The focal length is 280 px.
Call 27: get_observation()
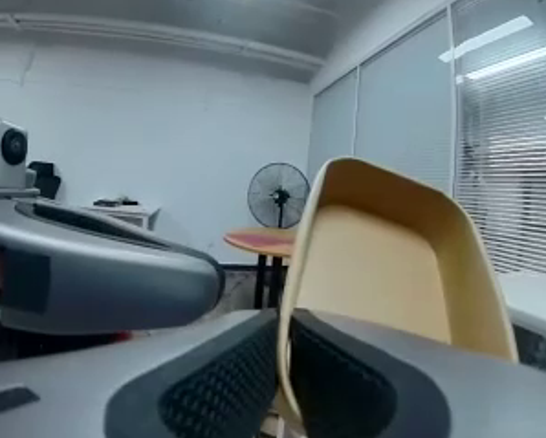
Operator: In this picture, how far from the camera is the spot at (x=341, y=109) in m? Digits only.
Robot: 2.5
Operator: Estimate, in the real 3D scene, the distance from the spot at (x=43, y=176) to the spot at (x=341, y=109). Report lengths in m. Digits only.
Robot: 3.3
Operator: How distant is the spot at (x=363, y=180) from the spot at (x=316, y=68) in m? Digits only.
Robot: 3.4
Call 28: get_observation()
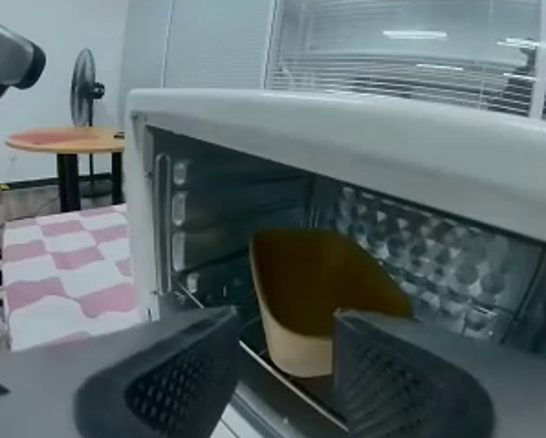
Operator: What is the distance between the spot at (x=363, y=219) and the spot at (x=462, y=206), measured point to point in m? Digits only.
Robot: 0.3
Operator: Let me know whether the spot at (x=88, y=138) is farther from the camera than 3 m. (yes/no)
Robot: no
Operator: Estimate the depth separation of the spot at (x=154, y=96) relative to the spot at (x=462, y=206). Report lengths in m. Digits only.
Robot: 0.1
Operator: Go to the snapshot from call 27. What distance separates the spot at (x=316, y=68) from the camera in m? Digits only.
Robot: 3.0
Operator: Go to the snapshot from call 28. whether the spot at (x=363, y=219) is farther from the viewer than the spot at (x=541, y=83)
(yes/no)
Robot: no
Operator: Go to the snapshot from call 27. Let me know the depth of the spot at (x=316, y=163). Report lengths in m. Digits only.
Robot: 3.0
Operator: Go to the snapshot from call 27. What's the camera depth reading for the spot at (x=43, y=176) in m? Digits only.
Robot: 2.6
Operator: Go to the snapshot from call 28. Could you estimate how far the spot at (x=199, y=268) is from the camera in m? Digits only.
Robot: 0.3
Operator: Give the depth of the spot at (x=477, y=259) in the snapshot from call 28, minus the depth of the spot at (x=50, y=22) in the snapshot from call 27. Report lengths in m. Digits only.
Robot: -1.9
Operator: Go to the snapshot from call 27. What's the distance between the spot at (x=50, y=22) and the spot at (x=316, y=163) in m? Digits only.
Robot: 3.4
